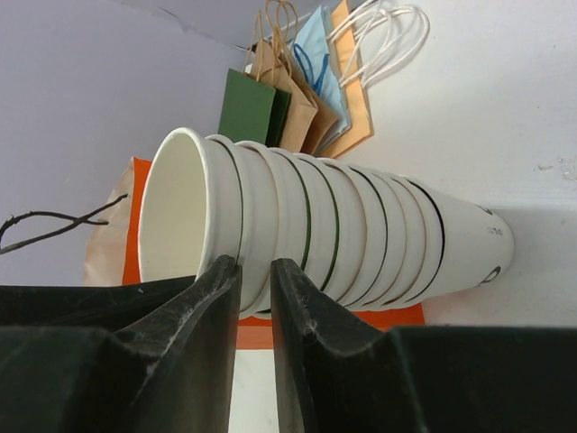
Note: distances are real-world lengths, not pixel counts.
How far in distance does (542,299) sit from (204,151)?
26.5 centimetres

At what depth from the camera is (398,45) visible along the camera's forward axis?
1.427 feet

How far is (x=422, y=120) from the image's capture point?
0.397 m

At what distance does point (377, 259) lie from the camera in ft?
0.649

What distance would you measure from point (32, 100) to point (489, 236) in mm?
690

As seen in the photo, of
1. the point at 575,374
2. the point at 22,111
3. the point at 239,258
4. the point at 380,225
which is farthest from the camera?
the point at 22,111

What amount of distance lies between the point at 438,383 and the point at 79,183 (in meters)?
0.750

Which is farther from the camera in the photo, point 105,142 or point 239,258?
point 105,142

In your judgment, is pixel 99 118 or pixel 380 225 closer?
pixel 380 225

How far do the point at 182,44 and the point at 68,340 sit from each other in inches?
31.70

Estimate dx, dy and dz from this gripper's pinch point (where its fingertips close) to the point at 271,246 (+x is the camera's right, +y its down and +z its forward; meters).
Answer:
(0.006, -0.006, 0.013)

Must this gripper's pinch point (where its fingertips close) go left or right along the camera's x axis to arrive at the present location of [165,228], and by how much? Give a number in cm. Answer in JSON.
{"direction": "left", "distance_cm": 5.1}

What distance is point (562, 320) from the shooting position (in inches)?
10.84

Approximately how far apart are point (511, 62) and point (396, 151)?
0.127 meters

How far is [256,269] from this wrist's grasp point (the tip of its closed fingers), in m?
0.012

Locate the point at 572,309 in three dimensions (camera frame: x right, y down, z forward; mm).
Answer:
(189, 62, 271)

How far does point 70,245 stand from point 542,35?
71.7 cm

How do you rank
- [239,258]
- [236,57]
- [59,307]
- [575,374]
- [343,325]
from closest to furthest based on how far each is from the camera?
[575,374] → [343,325] → [59,307] → [239,258] → [236,57]

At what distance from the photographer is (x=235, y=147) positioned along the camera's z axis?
6.72 inches

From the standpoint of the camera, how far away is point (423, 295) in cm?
24.5

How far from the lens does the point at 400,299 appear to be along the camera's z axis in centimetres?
23.0

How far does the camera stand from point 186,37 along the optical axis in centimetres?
74.0

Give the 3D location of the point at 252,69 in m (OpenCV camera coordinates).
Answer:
(-0.058, -0.236, 0.627)

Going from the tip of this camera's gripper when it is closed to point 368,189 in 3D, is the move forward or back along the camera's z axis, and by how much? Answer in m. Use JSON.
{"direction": "forward", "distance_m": 0.053}

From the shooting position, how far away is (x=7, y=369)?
3.0 centimetres

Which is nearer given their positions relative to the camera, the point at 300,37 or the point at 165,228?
the point at 165,228

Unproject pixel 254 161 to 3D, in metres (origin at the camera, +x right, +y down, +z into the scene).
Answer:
(-0.015, -0.023, 0.168)
